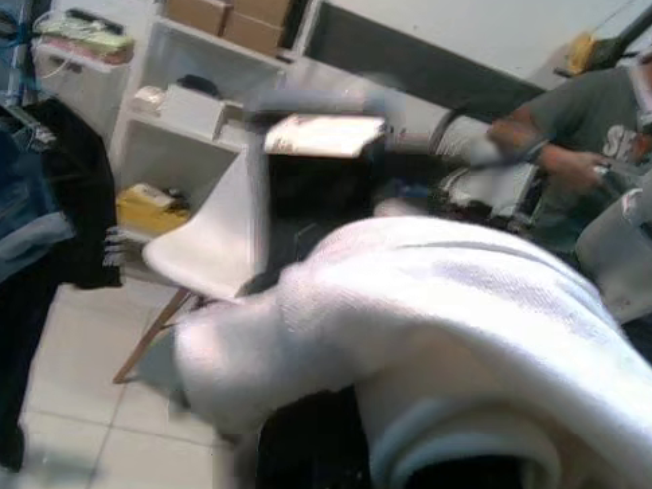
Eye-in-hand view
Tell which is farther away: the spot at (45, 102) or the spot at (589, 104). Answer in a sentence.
I'd go with the spot at (589, 104).

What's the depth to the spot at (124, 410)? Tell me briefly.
About 1.44 metres from the camera.

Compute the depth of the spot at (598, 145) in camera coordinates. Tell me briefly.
Roughly 1.40 metres.

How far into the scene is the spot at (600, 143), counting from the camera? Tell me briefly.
Close to 1.40 metres.

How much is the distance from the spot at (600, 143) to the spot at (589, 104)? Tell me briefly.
Approximately 0.10 metres.

